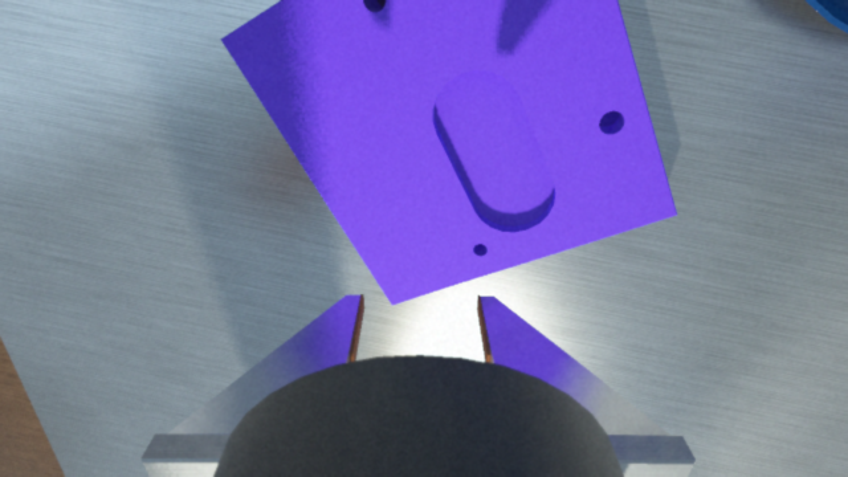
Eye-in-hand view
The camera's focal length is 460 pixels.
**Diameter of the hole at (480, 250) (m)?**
0.006 metres

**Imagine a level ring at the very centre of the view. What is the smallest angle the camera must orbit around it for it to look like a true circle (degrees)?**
32 deg

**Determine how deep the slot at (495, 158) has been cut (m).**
0.005 metres

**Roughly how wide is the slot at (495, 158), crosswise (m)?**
0.031 metres

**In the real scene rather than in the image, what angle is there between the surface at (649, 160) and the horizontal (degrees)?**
0 deg

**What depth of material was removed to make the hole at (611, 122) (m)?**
0.009 metres

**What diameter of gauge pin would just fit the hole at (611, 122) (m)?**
0.008 metres

